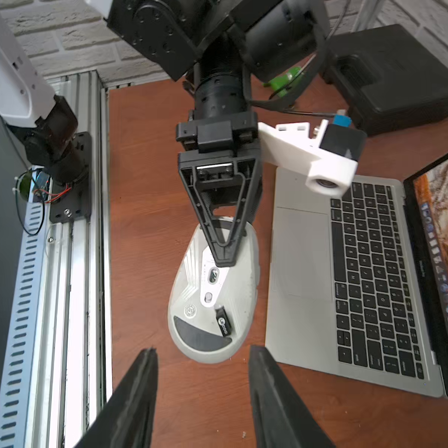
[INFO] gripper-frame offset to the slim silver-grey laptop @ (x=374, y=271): right by 24.6 cm, down by 13.9 cm, forward by 23.7 cm
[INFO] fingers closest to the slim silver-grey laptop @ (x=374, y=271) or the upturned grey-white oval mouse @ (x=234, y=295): the upturned grey-white oval mouse
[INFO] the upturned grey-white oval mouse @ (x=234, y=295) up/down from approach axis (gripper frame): down by 4.1 cm
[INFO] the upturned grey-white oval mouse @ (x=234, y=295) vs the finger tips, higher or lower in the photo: higher
